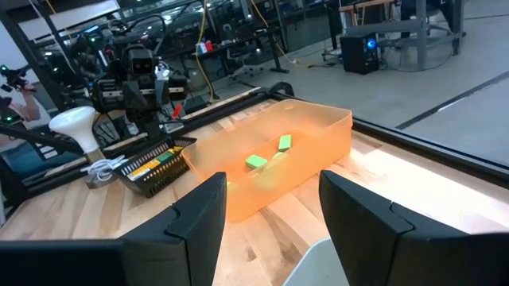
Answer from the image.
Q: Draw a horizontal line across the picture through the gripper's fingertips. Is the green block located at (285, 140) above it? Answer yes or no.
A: Yes.
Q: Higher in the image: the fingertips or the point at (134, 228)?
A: The fingertips are higher in the image.
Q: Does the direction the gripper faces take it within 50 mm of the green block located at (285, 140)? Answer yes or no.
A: No.
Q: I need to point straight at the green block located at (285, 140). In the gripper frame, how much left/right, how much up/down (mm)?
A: The gripper should go 52 mm to the right and 121 mm down.
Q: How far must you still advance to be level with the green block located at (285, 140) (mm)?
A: Around 387 mm to go.
